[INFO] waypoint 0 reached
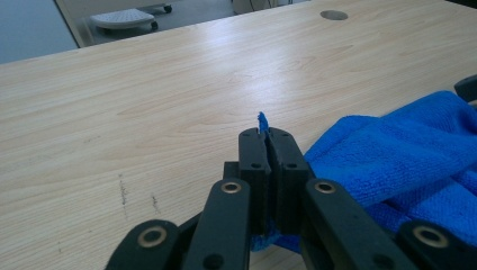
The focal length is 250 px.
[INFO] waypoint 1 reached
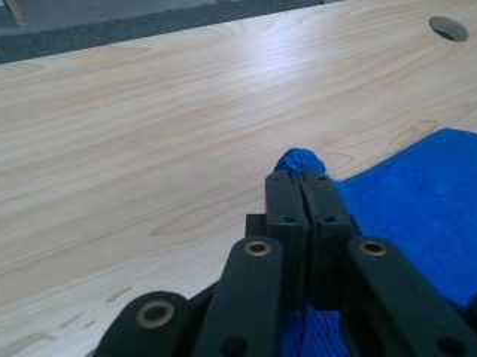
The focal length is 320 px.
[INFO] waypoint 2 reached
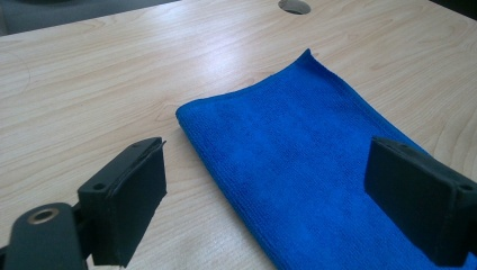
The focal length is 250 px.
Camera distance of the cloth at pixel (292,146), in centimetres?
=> It's about 19.4 centimeters away.
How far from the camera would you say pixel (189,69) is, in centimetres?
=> About 24.6 centimeters from the camera.
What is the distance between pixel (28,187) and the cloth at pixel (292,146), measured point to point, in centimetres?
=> Estimated: 18.5 centimeters.
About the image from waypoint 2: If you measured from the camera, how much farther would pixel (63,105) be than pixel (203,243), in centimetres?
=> By about 5.6 centimeters.
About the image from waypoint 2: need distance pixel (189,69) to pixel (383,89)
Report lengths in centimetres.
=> I'd say 20.4 centimeters.
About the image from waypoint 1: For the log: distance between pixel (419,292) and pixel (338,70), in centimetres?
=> Just about 28.1 centimeters.
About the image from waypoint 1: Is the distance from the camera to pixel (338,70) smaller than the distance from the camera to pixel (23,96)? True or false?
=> false
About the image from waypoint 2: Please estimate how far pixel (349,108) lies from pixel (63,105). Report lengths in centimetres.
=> The distance is about 25.0 centimeters.
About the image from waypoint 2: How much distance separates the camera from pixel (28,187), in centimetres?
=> Approximately 15.8 centimeters.
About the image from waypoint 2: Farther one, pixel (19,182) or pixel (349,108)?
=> I think pixel (349,108).
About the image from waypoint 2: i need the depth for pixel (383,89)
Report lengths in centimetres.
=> It's about 25.8 centimeters away.
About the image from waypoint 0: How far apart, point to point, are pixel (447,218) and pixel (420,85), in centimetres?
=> Estimated: 18.7 centimeters.
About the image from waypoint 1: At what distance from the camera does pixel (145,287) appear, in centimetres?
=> The depth is 18.3 centimeters.
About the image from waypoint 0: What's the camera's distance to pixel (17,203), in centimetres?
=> I'd estimate 18.0 centimeters.
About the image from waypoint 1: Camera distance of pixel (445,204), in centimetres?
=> About 22.8 centimeters from the camera.
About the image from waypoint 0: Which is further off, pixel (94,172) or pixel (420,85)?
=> Pixel (420,85) is deeper.
